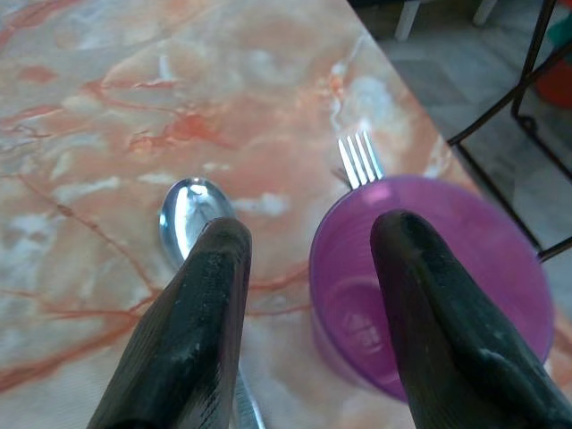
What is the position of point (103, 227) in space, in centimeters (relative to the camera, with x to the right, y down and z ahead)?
(-10.5, 0.8, 20.7)

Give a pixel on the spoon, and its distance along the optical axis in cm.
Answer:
(187, 215), 18.6 cm

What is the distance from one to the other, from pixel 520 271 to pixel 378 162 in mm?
124

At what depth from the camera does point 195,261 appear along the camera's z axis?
74mm

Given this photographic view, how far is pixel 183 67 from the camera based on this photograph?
10.94 inches

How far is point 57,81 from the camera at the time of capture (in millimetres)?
269

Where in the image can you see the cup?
(349, 305)

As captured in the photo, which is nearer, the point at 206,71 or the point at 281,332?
the point at 281,332

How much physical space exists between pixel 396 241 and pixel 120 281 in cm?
15.8

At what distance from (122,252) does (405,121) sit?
7.92 inches

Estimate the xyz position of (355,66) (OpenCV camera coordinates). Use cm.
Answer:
(5.5, -11.5, 28.1)

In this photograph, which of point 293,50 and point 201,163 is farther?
point 293,50

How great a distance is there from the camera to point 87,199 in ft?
0.71

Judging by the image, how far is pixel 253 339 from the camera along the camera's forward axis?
0.582ft

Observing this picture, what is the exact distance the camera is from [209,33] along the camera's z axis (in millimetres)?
300

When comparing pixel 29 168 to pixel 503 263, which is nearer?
pixel 503 263

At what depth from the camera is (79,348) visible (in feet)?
0.57

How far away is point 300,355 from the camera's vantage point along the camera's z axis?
0.17 meters

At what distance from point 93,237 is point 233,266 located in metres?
0.16
